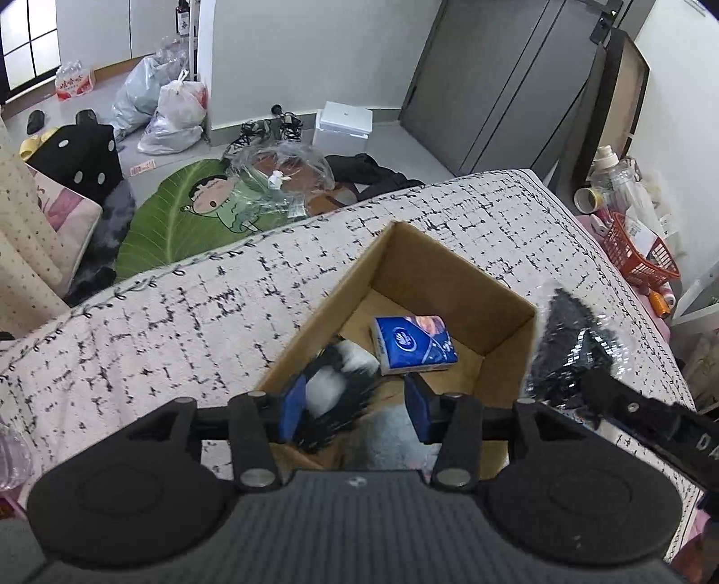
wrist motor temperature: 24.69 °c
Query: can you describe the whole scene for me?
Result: a black gripper is reaching over an open cardboard box on a surface covered with a black and white patterned cloth, and there are a few packaged items in the box. on the floor behind it are a green leaf-shaped mat, some plastic bags and other clutter. there are grey doors at the back and a red basket with odds and ends on the right.
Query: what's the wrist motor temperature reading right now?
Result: the wrist motor is at 24.69 °c.
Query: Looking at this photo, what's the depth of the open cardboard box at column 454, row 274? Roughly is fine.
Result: 28 centimeters.
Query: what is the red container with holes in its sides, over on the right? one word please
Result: basket
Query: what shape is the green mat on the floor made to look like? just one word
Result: leaf
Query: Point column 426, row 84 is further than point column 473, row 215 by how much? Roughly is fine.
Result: 83 centimeters.
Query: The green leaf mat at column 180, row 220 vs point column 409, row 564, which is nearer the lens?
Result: Point column 409, row 564.
